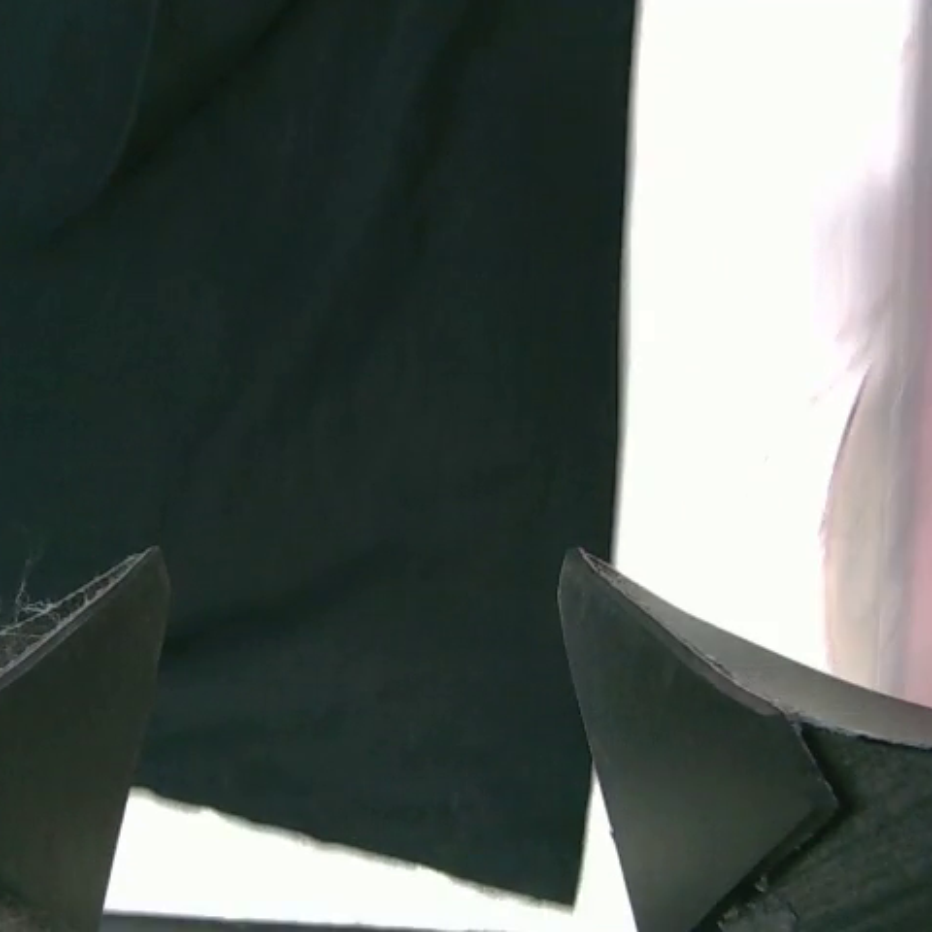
After going 30 cm forward, am I still short of the black cloth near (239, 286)? Return a boolean.
=> False
Tell me whether the black cloth is left or right of the end effector.
=> Left.
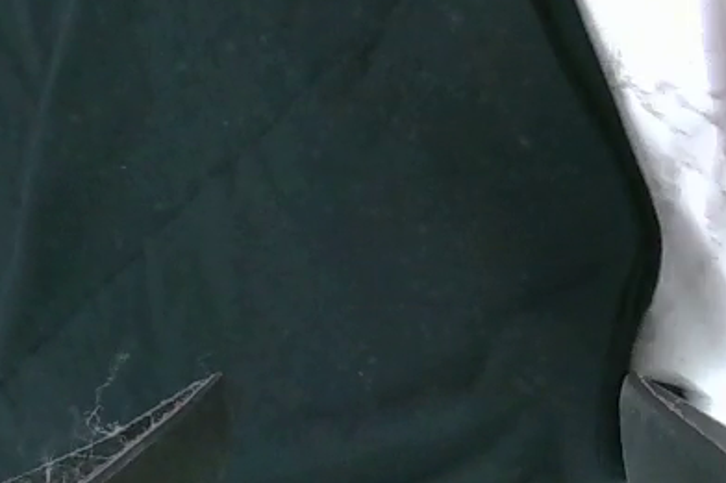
After going 7 cm forward, am I still short of the black cloth near (258, 117)? Return a boolean.
=> True
Tell me whether the black cloth near (258, 117) is left or right of the end effector.
=> Left.
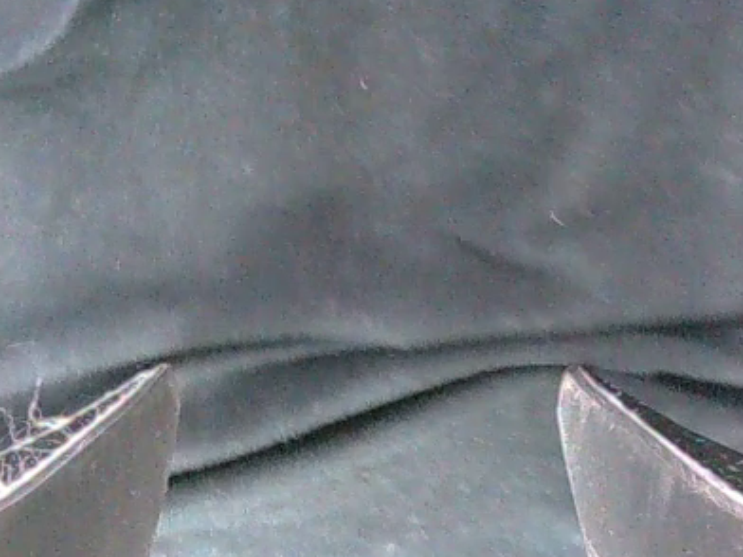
After going 9 cm forward, am I still short of the black cloth near (344, 124)? Return a boolean.
=> False
